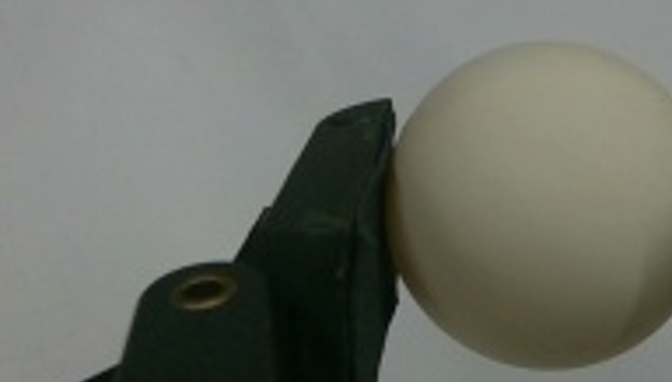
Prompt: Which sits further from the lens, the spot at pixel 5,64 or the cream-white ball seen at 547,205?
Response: the spot at pixel 5,64

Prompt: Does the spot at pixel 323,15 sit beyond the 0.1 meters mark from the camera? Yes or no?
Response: yes

